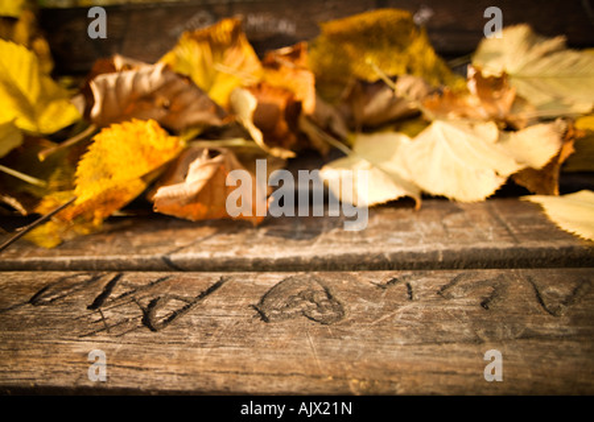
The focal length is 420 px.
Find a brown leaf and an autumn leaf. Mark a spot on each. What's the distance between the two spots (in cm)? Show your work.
Brown leaf: pixel (152, 99), depth ~ 22.8 cm
Autumn leaf: pixel (475, 157), depth ~ 22.5 cm
Offset across the image ~ 17.7 cm
Depth offset = 22.8 - 22.5 = 0.3 cm
Straight-line distance = sqrt(offset across the image**2 + depth offset**2) = sqrt(17.7**2 + 0.3**2) = 17.7 cm
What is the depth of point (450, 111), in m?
0.262
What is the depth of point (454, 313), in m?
0.164
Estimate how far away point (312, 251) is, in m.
0.198
